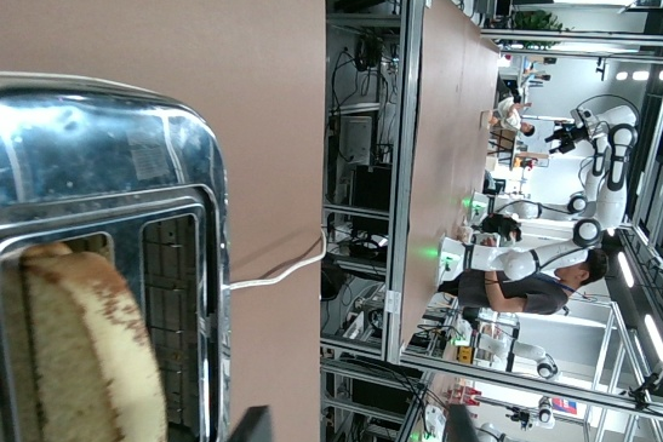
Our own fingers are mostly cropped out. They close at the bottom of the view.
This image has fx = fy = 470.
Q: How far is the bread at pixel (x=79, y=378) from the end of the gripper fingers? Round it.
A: My estimate: 0.10 m.
